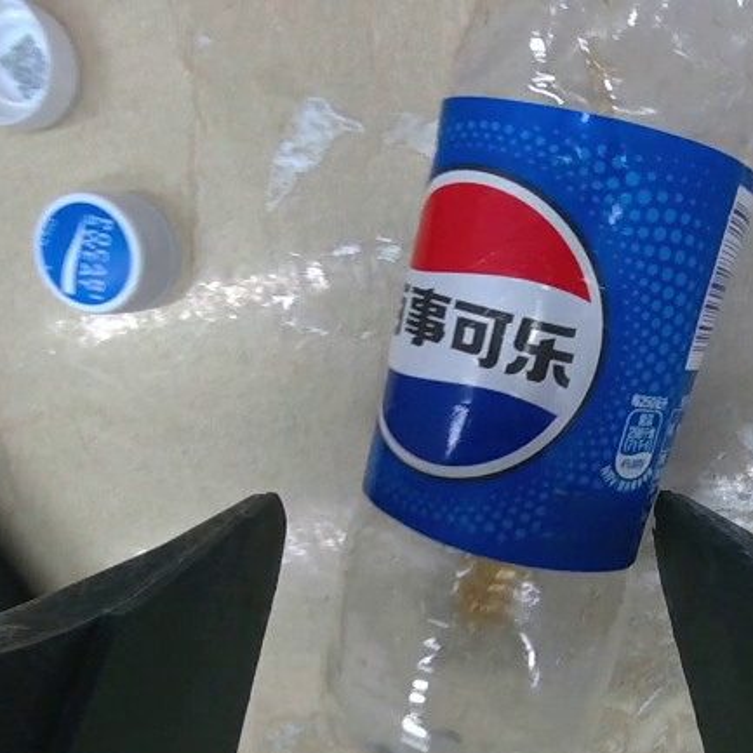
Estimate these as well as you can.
### Tapping the white cap at [105, 247] on its right edge sends it which way, toward the centre or away from the centre of the image? Format: JSON
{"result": "away from the centre"}

### If the camera's view of one object were obstructed by the other after lining them up, which would be doing the obstructing, the white cap at [105, 247] or the Pepsi bottle at [607, 126]? Format: JSON
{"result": "the Pepsi bottle"}

### In a frame centered on the Pepsi bottle at [607, 126] with image x pointing right, is the x coordinate of the white cap at [105, 247] positive or negative? Format: JSON
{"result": "negative"}

### If this were one lens of a stereo pair, which would show the larger disparity between left and right images: the white cap at [105, 247] or the Pepsi bottle at [607, 126]? Format: JSON
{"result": "the Pepsi bottle"}

### Which side of the Pepsi bottle at [607, 126] do I nudge, left or right, so it ends up farther from the middle of the image? Format: JSON
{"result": "left"}

